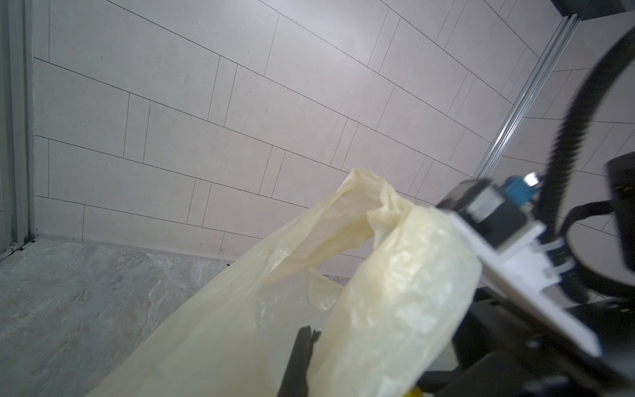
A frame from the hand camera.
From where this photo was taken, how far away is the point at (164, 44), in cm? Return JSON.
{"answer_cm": 44.5}
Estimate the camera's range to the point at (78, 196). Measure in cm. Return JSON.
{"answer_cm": 48.6}
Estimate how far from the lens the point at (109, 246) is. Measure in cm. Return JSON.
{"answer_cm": 50.9}
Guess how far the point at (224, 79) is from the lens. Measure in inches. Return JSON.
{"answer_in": 19.5}
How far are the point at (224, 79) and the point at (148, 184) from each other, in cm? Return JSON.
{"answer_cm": 28.8}
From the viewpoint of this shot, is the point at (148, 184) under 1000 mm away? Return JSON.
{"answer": true}
